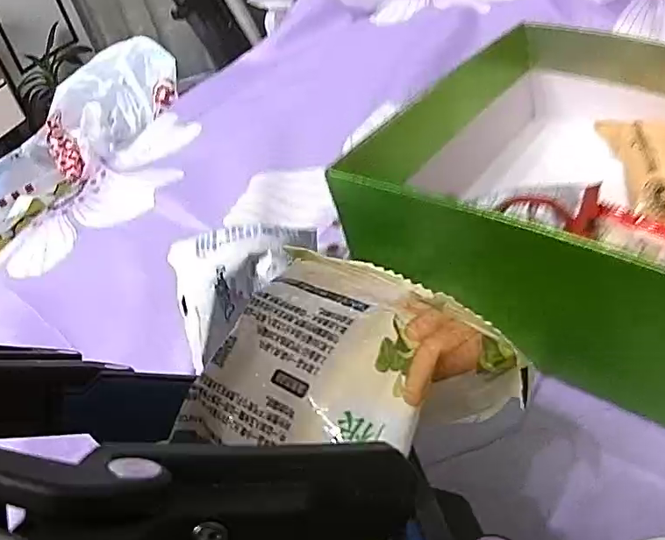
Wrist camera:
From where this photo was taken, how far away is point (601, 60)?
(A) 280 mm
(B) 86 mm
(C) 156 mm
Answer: (A) 280 mm
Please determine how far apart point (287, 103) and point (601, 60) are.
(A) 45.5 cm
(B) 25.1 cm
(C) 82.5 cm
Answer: (B) 25.1 cm
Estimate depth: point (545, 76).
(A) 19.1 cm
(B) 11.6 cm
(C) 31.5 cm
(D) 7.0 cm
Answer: (C) 31.5 cm
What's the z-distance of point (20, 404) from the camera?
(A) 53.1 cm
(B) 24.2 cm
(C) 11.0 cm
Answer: (C) 11.0 cm
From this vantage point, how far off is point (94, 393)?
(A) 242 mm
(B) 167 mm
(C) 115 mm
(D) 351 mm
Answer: (C) 115 mm
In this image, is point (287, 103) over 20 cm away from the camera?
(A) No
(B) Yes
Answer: (B) Yes
